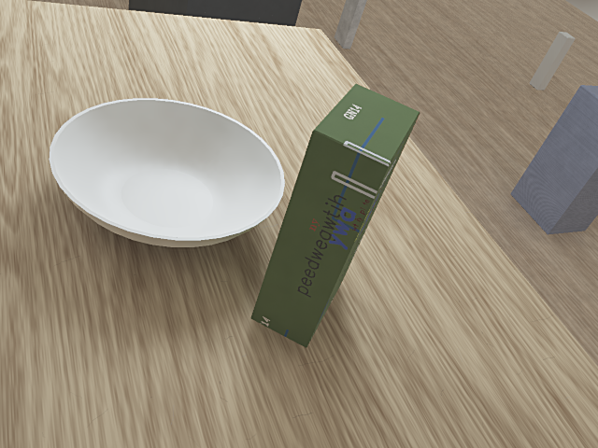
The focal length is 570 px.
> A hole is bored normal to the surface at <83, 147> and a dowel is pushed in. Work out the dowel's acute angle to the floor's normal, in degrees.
approx. 46°
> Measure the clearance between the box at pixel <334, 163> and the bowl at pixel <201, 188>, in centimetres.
approx. 2.7 cm
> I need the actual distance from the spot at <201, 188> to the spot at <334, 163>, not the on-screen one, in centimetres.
approx. 22.6 cm
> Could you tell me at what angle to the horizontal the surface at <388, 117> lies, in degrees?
approx. 0°
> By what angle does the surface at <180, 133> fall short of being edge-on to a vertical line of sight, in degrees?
approx. 46°
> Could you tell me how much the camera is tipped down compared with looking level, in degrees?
approx. 39°
